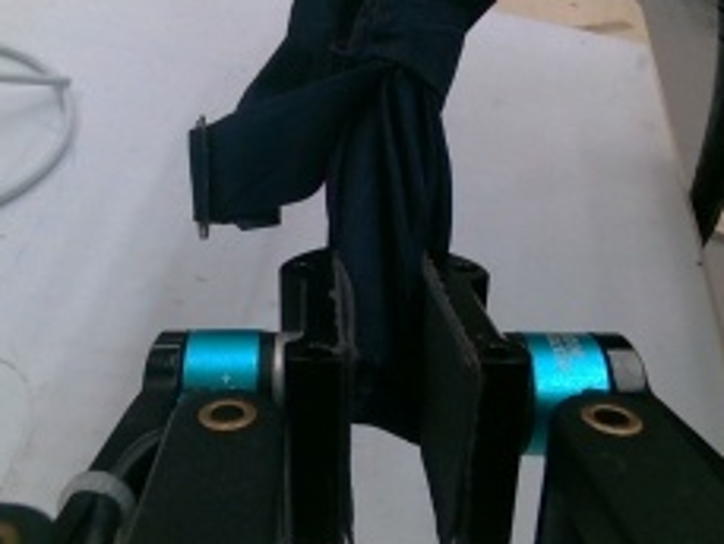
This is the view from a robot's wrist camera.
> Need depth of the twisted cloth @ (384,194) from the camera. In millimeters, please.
94
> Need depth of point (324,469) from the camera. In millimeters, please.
82
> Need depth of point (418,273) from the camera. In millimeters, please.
93
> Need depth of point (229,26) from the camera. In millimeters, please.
404
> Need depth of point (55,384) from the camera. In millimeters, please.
244
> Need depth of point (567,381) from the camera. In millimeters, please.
72
